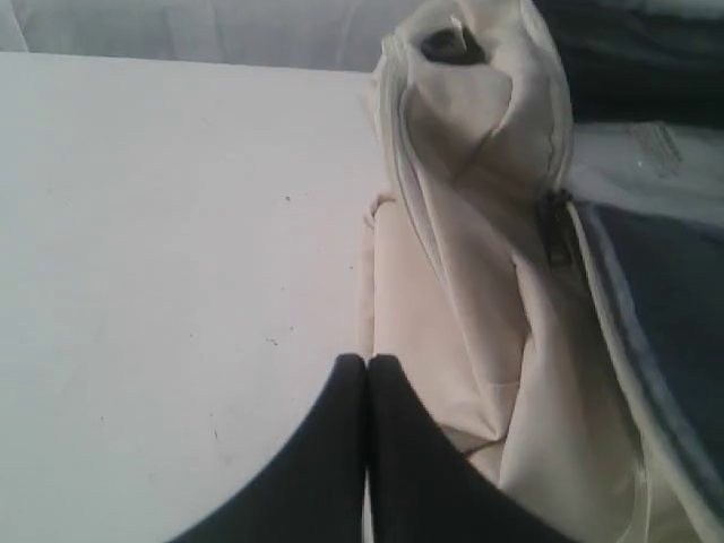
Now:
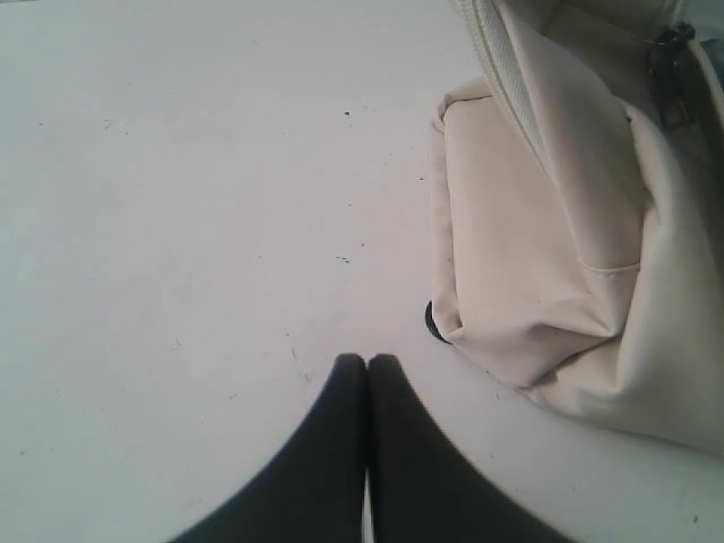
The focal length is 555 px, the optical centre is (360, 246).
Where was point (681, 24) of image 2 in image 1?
[561, 189]
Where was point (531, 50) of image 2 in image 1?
[442, 204]
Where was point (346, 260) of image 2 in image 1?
[275, 344]
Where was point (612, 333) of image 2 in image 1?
[497, 437]
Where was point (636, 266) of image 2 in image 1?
[517, 383]
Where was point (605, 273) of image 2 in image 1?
[493, 387]
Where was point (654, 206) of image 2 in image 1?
[532, 337]
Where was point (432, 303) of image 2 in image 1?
hidden
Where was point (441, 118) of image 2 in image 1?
[373, 214]
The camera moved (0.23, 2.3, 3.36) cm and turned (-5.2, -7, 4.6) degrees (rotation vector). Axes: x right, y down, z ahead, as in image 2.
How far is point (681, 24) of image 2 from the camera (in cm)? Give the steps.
In image 1: (561, 189)
Lens distortion: small
Corrected for the turn = (561, 189) rotated by (5.2, 7, -4.6) degrees = (638, 113)
Parallax in y = 113 - 24 = 89 px
Pixels from centre = 113 - 246 = -133 px
Depth = (focal length · move down - pixels from centre · move ahead) / parallax = (555 · 2.3 - (-133) · 3.36) / 89 = (1276.5 - (-446.88)) / 89 = 1723.38 / 89 = 19.4 cm
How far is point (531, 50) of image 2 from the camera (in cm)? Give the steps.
In image 1: (442, 204)
Lens distortion: small
Corrected for the turn = (442, 204) rotated by (5.2, 7, -4.6) degrees = (508, 142)
Parallax in y = 142 - 50 = 92 px
Pixels from centre = 142 - 246 = -104 px
Depth = (focal length · move down - pixels from centre · move ahead) / parallax = (555 · 2.3 - (-104) · 3.36) / 92 = (1276.5 - (-349.44)) / 92 = 1625.94 / 92 = 17.7 cm
